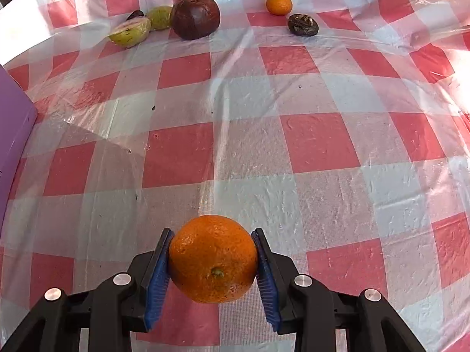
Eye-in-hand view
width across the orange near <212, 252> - 3.8 centimeters
